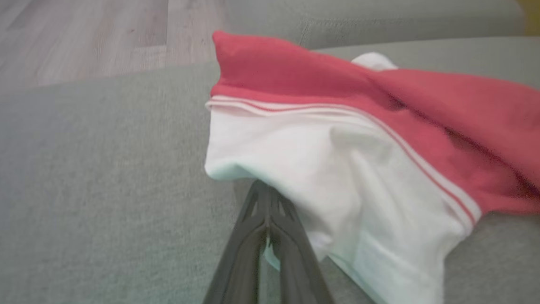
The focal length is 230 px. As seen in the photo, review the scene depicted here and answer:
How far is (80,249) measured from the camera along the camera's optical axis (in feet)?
0.391

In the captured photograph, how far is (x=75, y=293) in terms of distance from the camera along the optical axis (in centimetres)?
10.6

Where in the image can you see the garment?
(342,167)

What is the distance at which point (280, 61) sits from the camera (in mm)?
150

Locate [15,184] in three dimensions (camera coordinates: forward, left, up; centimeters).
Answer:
(14.4, 17.2, -2.1)

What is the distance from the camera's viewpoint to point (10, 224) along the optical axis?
12.6cm

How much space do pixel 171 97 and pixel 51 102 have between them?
0.107 metres

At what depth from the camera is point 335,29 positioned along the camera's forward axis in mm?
403

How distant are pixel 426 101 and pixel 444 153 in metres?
0.034

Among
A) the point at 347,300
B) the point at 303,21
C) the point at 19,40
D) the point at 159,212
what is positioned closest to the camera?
the point at 347,300

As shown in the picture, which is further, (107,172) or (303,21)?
(303,21)

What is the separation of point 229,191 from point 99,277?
0.267 ft

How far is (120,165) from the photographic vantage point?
0.507 feet

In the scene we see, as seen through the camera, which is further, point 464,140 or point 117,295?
point 464,140

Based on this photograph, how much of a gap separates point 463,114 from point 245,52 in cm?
13.5

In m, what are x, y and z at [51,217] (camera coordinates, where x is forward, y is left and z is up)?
(0.130, 0.132, -0.039)

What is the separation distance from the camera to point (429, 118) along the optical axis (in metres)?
0.145

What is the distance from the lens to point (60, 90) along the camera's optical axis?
0.208m
